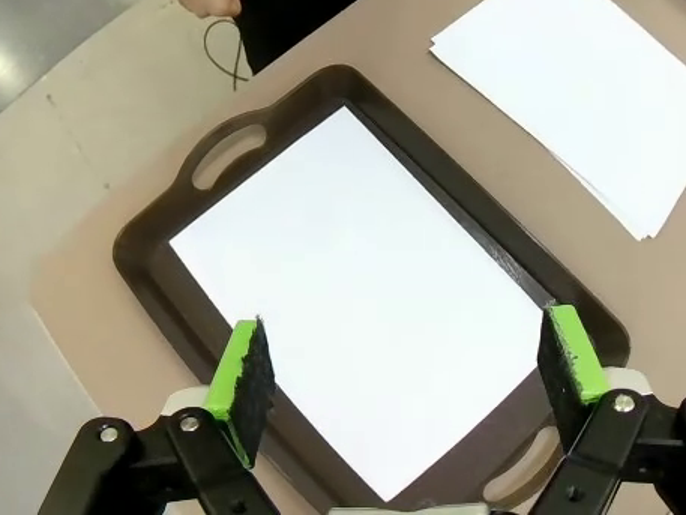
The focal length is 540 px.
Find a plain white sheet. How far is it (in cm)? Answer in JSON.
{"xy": [401, 334], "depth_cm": 44.8}
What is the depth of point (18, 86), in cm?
150.1
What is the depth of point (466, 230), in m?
0.48
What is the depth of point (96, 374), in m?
0.42
